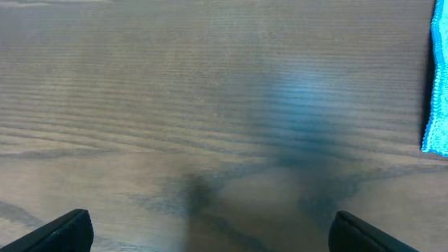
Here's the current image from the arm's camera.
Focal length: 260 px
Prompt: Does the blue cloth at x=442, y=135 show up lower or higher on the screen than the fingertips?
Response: higher

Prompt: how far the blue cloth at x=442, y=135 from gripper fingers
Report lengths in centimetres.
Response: 18.7cm

